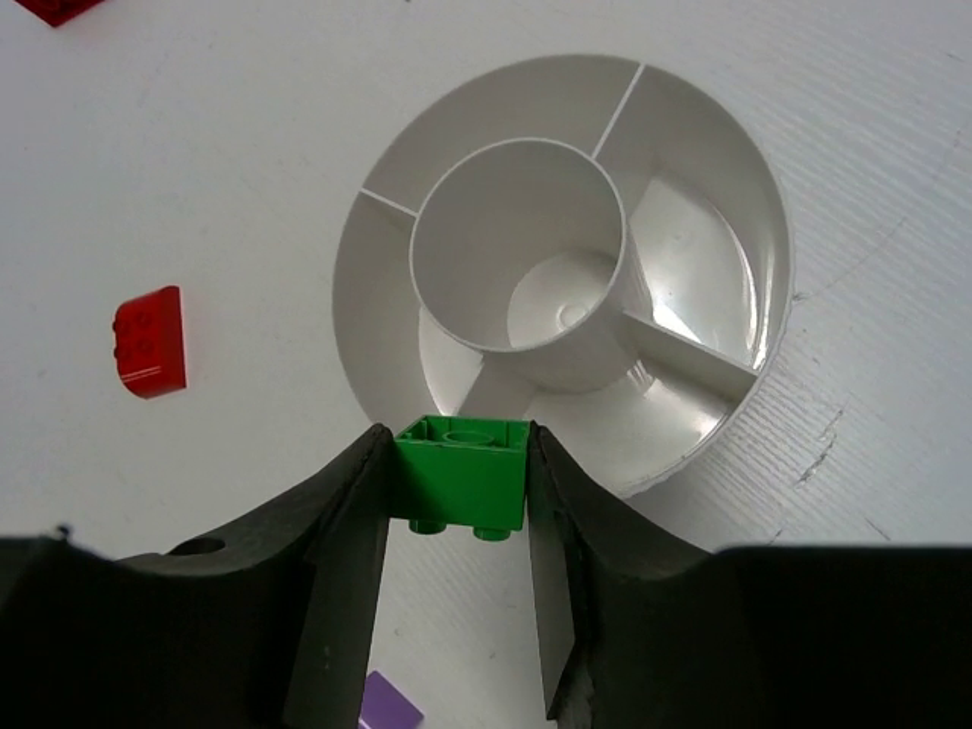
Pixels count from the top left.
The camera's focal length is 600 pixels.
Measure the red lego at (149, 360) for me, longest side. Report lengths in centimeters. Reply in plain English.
Looks like 6.0 centimeters.
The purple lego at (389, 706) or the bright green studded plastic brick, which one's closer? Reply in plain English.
The bright green studded plastic brick is the nearer one.
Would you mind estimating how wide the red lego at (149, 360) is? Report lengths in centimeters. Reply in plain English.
Close to 3.6 centimeters.
